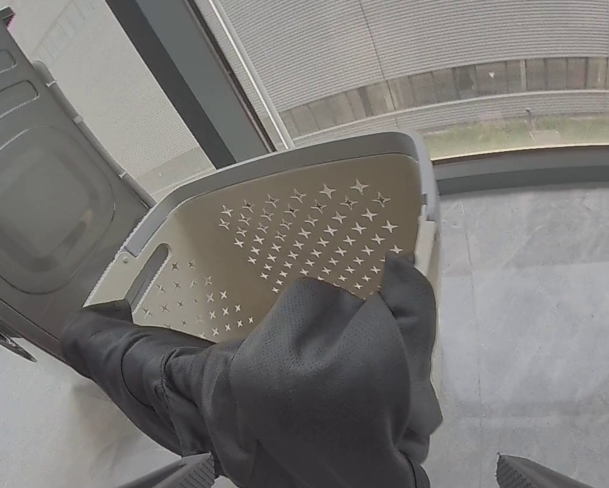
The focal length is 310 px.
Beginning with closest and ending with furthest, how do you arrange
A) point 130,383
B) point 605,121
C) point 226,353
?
point 226,353 < point 130,383 < point 605,121

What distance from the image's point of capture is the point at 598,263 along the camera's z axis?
1.364ft

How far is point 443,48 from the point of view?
22.09 inches

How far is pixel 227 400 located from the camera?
0.504ft

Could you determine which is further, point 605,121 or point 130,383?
point 605,121

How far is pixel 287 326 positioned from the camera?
145mm

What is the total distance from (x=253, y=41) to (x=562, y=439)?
3.071ft

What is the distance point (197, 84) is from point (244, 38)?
0.514 ft

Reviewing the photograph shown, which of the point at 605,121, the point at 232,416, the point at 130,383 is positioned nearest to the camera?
the point at 232,416

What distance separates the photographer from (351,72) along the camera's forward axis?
65.7 cm

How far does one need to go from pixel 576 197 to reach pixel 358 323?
733 mm

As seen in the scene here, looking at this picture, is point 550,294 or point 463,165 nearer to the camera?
point 550,294

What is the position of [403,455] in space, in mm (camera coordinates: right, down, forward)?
(48, 105, 125)

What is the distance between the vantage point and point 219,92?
681 mm

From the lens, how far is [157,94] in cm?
78.3

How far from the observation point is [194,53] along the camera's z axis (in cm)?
61.9

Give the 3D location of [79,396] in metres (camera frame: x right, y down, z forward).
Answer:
(-0.761, 0.455, 0.815)

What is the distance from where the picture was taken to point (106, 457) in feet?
1.930

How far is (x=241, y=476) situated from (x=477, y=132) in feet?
2.616

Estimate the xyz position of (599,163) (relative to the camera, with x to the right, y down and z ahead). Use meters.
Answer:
(0.673, -0.229, 0.527)

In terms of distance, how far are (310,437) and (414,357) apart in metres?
0.060

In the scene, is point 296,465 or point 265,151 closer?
point 296,465

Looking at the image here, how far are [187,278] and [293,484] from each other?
0.354 metres
